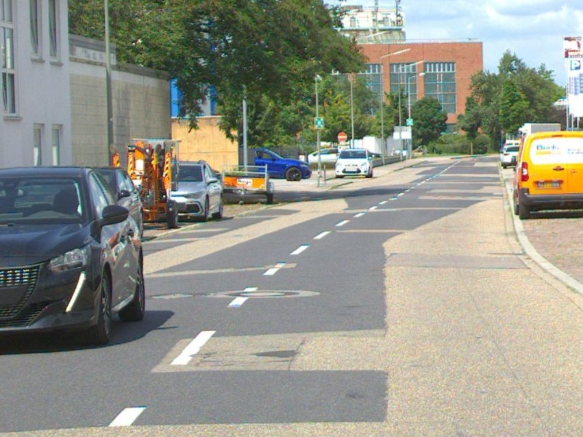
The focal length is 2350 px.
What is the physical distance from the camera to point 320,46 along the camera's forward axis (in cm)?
7548

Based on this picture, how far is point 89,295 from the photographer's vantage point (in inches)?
741

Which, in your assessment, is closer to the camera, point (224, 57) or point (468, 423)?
point (468, 423)

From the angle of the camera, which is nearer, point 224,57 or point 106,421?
point 106,421

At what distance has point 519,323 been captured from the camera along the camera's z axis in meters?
20.6

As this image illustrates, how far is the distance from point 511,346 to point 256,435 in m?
6.16

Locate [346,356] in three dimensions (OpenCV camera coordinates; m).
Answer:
(0.40, 1.01, 17.30)

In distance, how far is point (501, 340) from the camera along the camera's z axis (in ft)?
61.8

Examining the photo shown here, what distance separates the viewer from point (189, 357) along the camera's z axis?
17.5 meters

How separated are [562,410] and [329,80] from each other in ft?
218

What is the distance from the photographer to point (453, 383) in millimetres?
15194

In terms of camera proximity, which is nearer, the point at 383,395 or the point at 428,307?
the point at 383,395

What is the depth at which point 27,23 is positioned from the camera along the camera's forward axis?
5147 cm

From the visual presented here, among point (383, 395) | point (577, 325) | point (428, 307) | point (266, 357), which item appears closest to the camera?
point (383, 395)

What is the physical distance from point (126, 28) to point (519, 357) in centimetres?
4970

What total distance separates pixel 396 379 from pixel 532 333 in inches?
167

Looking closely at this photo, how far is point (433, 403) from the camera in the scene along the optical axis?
46.3 feet

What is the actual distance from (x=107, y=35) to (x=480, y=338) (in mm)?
48034

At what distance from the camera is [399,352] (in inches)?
693

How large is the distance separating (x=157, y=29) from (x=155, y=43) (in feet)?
1.68

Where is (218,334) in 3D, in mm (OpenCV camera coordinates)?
(-602, 955, 19565)

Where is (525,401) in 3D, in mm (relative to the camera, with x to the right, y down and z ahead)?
(1430, 1109, 14281)

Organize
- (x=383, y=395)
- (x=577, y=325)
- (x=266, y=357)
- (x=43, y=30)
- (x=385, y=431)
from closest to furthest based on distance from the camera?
1. (x=385, y=431)
2. (x=383, y=395)
3. (x=266, y=357)
4. (x=577, y=325)
5. (x=43, y=30)
